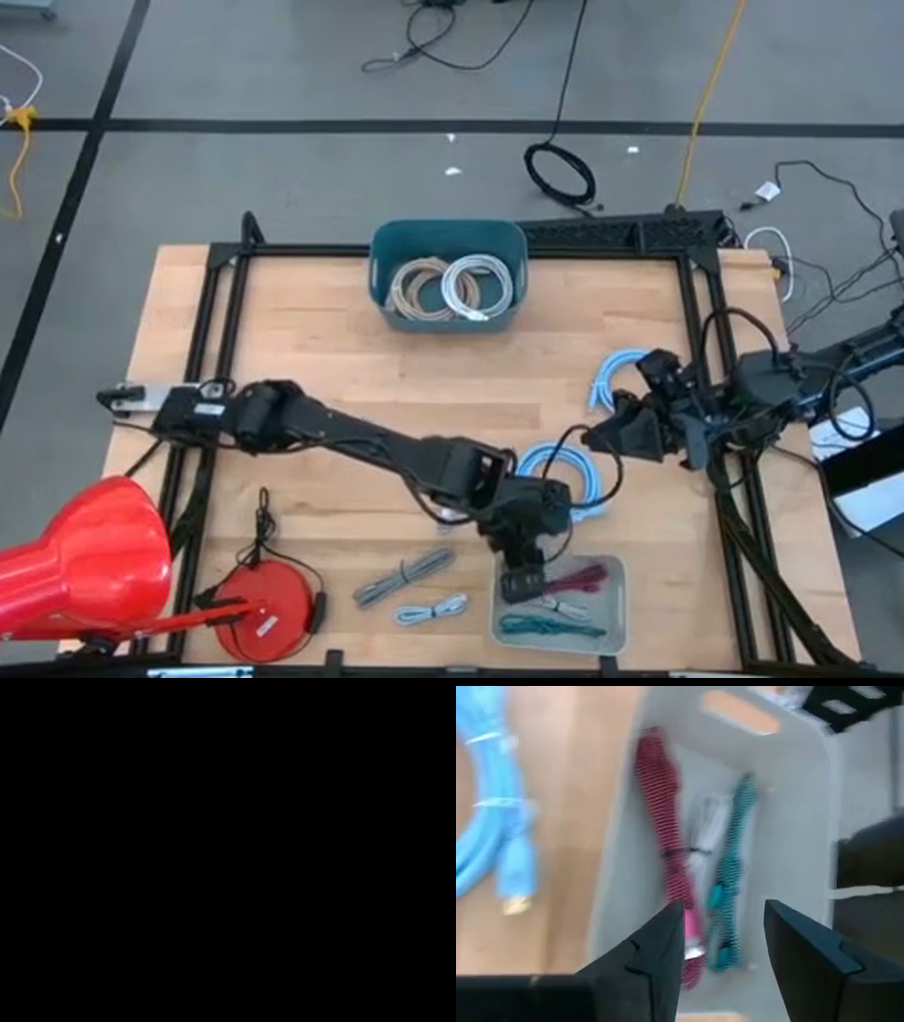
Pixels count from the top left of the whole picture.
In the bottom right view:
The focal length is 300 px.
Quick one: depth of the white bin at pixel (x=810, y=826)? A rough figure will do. 207 mm
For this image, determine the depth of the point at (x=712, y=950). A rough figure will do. 226 mm
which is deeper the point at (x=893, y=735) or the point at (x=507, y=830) the point at (x=893, y=735)
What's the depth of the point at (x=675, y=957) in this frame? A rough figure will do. 82 mm
